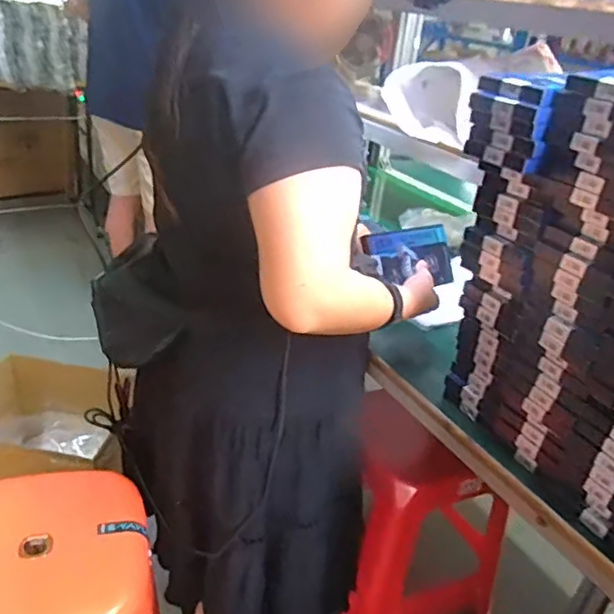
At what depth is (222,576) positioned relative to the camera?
2.801 feet

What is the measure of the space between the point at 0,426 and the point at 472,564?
42.91 inches

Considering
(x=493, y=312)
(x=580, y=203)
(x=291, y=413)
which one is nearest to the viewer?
(x=580, y=203)

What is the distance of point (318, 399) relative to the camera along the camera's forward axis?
0.784 metres

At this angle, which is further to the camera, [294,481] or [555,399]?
[294,481]

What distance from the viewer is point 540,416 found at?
2.146 ft

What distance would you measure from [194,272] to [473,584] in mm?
978

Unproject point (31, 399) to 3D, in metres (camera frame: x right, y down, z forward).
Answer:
(-0.649, 0.217, 1.379)

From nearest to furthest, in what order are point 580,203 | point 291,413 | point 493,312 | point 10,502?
point 580,203
point 493,312
point 291,413
point 10,502

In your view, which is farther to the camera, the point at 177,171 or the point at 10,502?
the point at 10,502

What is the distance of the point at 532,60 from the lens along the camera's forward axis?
1.149m

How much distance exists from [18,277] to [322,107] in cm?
240.4

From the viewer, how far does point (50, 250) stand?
269.7 cm

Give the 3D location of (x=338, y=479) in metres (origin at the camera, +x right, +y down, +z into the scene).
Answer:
(0.046, 0.254, 0.861)

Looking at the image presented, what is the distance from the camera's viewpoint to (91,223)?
2.764 metres

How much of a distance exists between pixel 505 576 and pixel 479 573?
0.056m

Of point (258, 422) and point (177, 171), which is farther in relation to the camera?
point (258, 422)

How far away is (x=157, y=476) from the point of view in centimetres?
91.6

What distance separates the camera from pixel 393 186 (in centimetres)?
169.7

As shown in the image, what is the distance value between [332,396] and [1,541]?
503 mm

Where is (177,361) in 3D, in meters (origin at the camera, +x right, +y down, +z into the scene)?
(-0.173, 0.072, 0.779)

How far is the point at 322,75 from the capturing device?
577 millimetres

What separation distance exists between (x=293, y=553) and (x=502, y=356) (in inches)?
17.05
